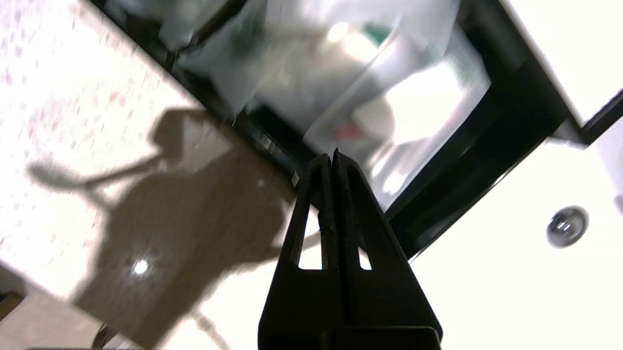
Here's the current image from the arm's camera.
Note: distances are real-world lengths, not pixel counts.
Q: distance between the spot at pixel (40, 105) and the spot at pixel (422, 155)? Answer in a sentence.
The spot at pixel (40, 105) and the spot at pixel (422, 155) are 212 mm apart.
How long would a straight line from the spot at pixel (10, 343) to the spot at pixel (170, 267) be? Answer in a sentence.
distance from the spot at pixel (10, 343) to the spot at pixel (170, 267) is roughly 1366 mm
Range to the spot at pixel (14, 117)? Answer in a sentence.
The camera sees the spot at pixel (14, 117) at a depth of 182 mm.
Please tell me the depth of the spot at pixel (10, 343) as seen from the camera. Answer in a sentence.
Along the camera's viewing axis, the spot at pixel (10, 343) is 1097 mm out.
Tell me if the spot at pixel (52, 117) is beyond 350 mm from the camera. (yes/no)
no
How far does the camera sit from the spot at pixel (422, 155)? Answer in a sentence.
The spot at pixel (422, 155) lies at roughly 190 mm from the camera.
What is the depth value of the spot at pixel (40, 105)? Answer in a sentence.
Measured from the camera, the spot at pixel (40, 105) is 183 mm away.
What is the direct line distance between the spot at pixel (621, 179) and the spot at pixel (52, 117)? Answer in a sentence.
The 3D distance between the spot at pixel (621, 179) and the spot at pixel (52, 117) comes to 556 mm.
